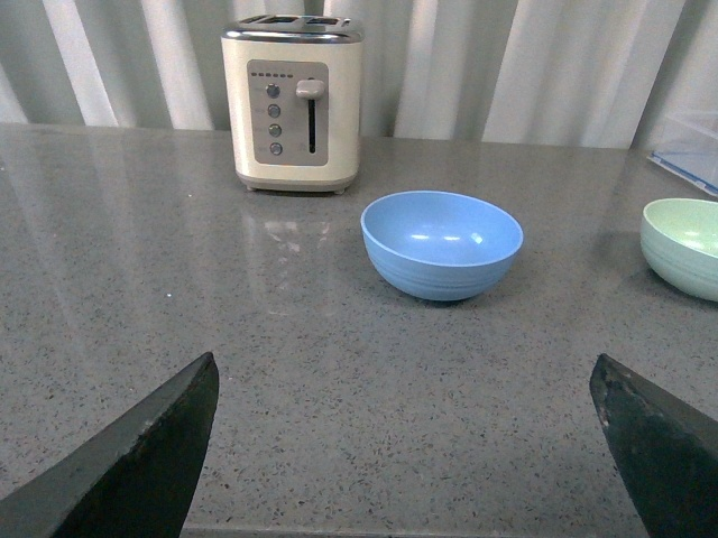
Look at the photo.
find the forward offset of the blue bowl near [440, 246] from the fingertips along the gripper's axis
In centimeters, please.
31.5
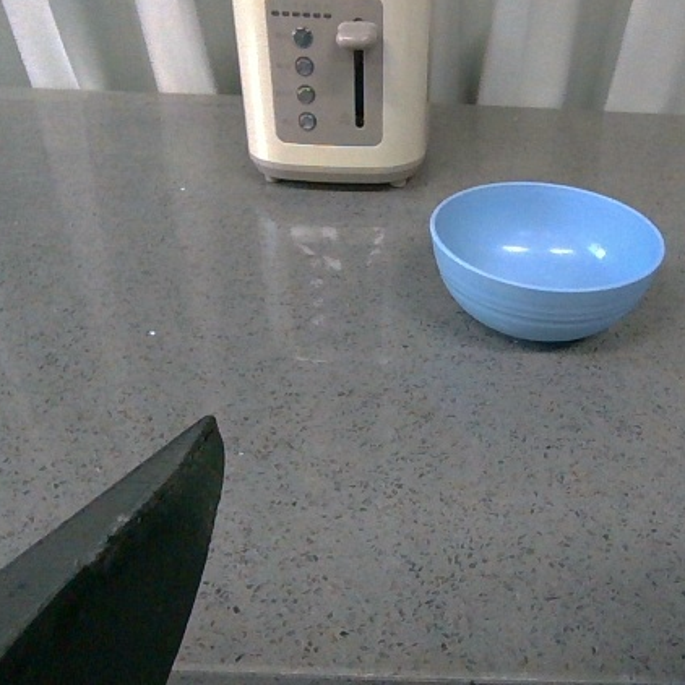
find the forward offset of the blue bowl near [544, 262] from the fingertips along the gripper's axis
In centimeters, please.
31.5
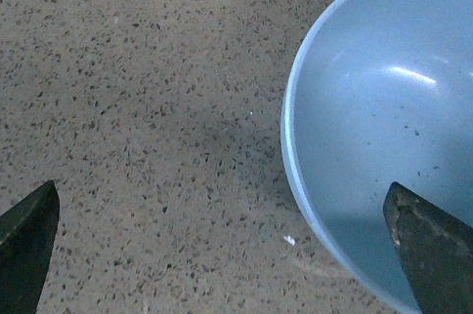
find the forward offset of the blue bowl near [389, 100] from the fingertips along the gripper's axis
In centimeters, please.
9.4
